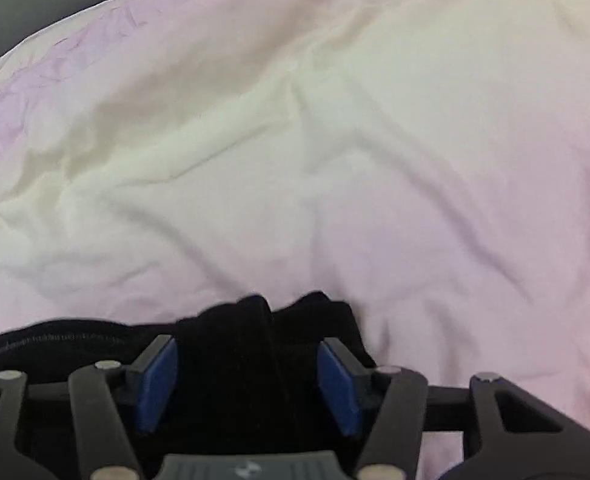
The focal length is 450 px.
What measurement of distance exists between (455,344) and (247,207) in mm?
168

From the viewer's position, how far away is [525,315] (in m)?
0.223

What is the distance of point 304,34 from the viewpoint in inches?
14.69

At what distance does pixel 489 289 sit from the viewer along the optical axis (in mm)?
237

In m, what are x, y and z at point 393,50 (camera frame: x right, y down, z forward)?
(0.083, -0.153, 0.342)

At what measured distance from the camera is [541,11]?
0.297m

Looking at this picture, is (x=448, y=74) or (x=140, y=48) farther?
(x=140, y=48)

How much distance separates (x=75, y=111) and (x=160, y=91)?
9.0cm

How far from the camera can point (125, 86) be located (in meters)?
0.370

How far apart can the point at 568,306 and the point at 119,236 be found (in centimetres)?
31.5

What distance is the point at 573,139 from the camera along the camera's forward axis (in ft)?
0.816

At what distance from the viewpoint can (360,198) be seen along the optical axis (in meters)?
0.292

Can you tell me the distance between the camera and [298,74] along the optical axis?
361mm

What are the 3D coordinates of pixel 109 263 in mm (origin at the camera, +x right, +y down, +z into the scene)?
(-143, 18, 330)

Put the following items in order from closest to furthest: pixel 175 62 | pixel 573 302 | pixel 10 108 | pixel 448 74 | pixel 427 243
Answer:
1. pixel 573 302
2. pixel 427 243
3. pixel 448 74
4. pixel 175 62
5. pixel 10 108

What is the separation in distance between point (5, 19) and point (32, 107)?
0.557 metres

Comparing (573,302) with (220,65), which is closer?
(573,302)

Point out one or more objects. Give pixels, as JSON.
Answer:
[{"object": "pants", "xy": [250, 341]}]
